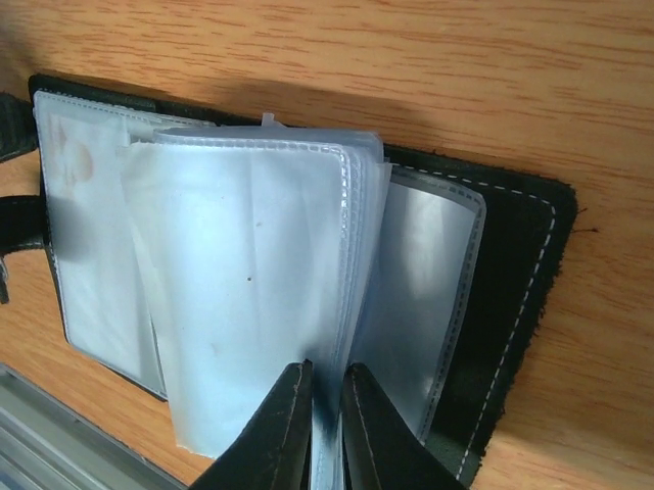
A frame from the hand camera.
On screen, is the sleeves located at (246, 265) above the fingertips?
Yes.
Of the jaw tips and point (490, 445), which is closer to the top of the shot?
The jaw tips are nearer the top of the shot than point (490, 445).
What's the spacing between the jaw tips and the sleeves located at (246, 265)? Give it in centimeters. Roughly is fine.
The straight-line distance between the gripper tips and the sleeves located at (246, 265) is 3 centimetres.
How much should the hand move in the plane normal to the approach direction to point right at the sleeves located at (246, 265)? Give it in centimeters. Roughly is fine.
In the end effector's frame, pointing the fingers straight at the sleeves located at (246, 265) calls for a shift of 2 centimetres to the left and 3 centimetres up.
